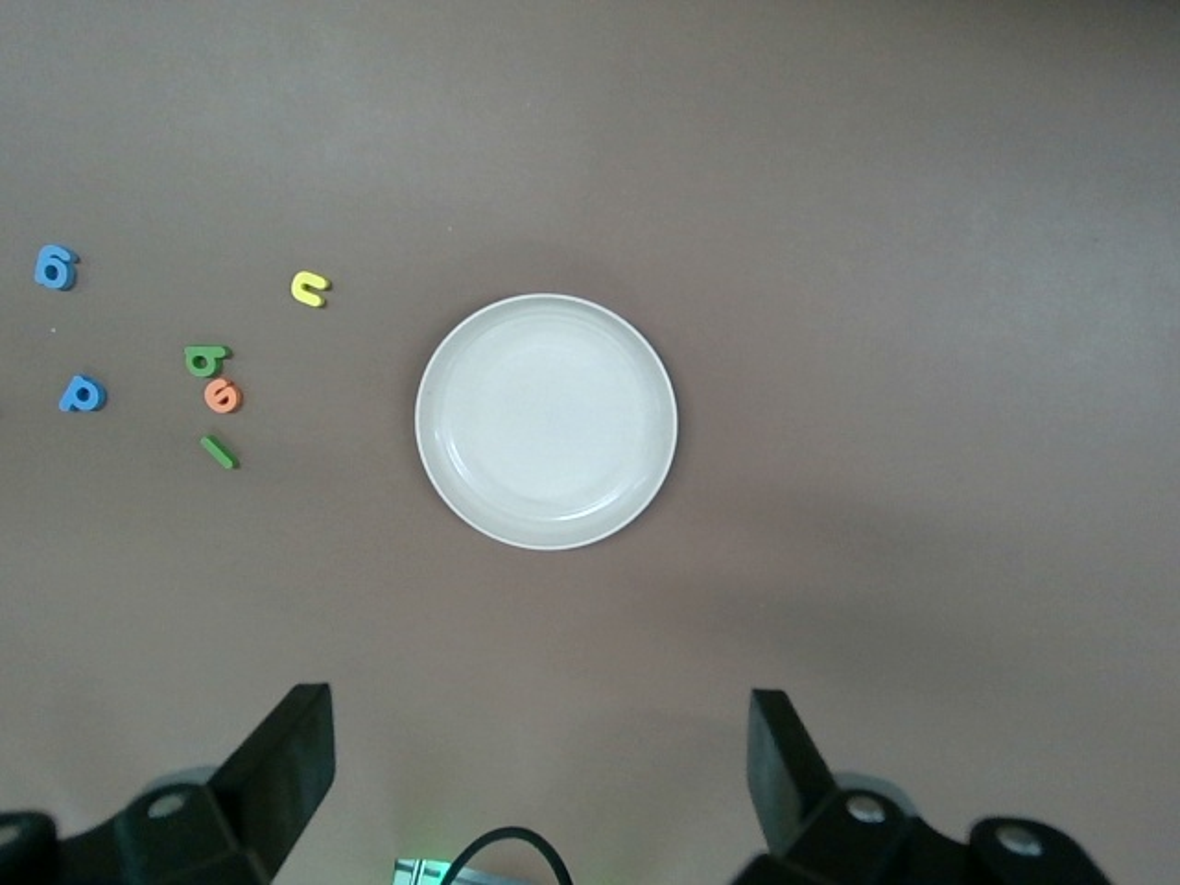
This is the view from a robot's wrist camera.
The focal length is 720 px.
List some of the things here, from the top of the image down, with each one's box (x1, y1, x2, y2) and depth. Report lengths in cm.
1. blue letter: [33, 243, 77, 291], 54.9 cm
2. white plate: [415, 293, 677, 549], 56.2 cm
3. blue letter: [59, 374, 107, 413], 57.0 cm
4. orange letter: [205, 378, 242, 413], 56.3 cm

